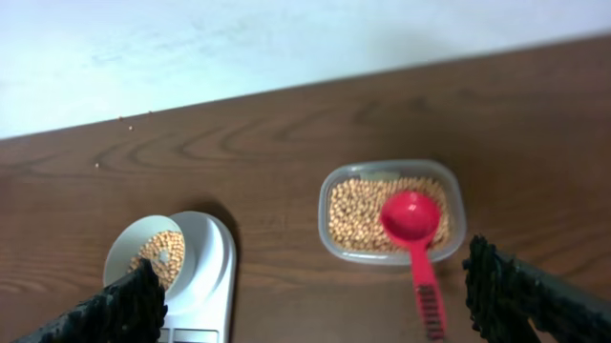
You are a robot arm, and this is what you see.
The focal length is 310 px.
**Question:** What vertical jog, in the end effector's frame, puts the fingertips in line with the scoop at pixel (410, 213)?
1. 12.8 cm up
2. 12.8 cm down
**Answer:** 2

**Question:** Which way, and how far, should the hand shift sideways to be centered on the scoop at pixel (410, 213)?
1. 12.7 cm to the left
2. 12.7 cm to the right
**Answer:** 2

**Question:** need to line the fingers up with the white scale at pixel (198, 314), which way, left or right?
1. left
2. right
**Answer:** 1

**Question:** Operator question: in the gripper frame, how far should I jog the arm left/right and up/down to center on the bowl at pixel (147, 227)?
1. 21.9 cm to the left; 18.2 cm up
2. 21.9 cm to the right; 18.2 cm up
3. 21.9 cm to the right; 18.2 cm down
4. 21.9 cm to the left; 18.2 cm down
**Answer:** 4

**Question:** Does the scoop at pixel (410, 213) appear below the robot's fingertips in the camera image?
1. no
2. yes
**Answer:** 1

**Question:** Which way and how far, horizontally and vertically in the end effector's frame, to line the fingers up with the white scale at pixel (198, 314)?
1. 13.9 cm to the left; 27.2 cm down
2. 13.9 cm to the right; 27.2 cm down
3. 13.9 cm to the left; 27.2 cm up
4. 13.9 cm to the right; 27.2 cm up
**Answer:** 1

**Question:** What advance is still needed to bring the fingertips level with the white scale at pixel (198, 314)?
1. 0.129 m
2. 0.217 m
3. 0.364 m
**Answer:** 2

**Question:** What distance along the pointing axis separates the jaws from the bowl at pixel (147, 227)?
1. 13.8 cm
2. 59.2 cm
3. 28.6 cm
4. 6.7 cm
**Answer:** 3

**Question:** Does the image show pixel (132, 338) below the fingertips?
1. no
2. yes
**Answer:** 2

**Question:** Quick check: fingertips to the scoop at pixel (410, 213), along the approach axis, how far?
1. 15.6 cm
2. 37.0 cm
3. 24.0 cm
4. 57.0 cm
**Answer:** 3

